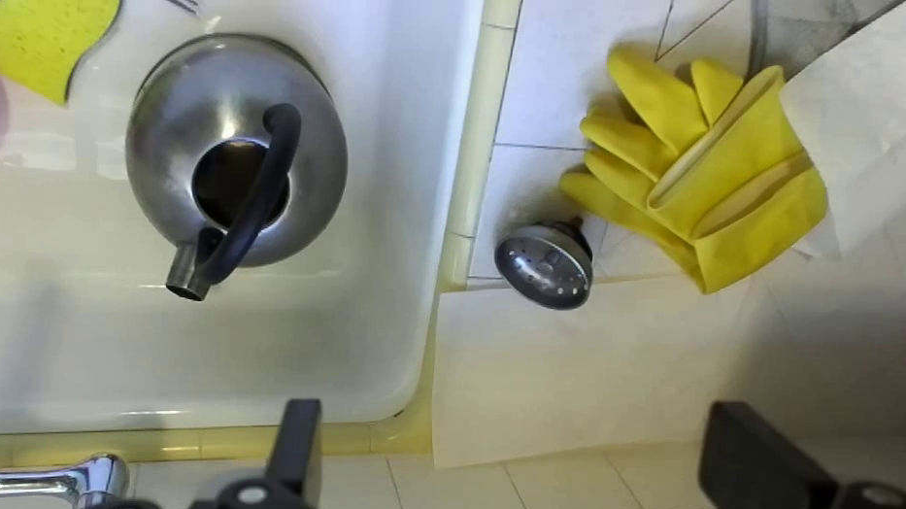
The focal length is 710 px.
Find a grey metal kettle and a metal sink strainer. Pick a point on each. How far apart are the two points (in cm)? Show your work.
Grey metal kettle: pixel (162, 159), depth: about 56.3 cm
Metal sink strainer: pixel (544, 264), depth: about 54.9 cm
Offset in the image plane: about 31.0 cm
Depth offset = 56.3 - 54.9 = 1.4 cm
Straight-line distance = sqrt(offset in the image plane^2 + depth offset^2) = sqrt(31.0^2 + 1.4^2) = 31.0 cm
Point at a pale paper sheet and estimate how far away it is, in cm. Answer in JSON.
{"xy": [575, 375], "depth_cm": 65.4}
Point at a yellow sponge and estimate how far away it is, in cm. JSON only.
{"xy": [44, 45], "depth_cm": 57.5}
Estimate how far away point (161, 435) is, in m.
0.629
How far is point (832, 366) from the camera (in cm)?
70.0
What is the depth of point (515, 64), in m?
0.495
